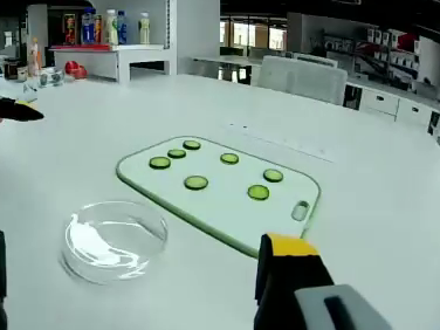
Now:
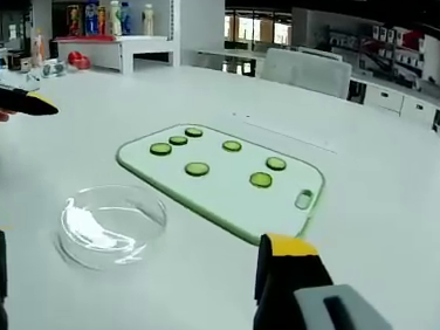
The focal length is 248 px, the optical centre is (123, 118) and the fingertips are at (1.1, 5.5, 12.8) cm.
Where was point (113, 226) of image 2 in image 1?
[116, 241]
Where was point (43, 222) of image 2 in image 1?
[47, 238]
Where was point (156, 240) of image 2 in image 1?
[158, 255]
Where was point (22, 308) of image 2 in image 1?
[26, 322]
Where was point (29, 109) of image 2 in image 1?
[18, 116]
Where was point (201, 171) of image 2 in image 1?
[200, 185]
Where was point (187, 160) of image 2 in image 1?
[186, 174]
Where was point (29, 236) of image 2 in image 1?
[34, 251]
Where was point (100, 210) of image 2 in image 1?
[102, 224]
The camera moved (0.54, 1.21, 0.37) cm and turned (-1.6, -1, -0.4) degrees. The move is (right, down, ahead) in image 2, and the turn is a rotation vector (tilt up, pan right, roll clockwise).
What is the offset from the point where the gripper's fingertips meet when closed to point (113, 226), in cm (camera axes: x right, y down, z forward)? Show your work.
In image 1: (116, 241)
Lens distortion: too large to triangulate
Depth ≈ 23.4 cm
Right of the camera ≈ -1.0 cm
Down from the camera ≈ 10.9 cm
From the fingertips = (right, down, depth) - fingertips = (-1.0, 10.9, 23.4) - (1.1, 5.5, 12.8) = (-2.1, 5.4, 10.6) cm
If I closed now, would that point be between the fingertips? no
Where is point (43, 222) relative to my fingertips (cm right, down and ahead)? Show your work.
In image 1: (47, 238)
Lens distortion: too large to triangulate
Depth ≈ 23.5 cm
Right of the camera ≈ -8.4 cm
Down from the camera ≈ 11.0 cm
From the fingertips = (right, down, depth) - fingertips = (-8.4, 11.0, 23.5) - (1.1, 5.5, 12.8) = (-9.5, 5.5, 10.7) cm
If I closed now, would that point be between the fingertips? no
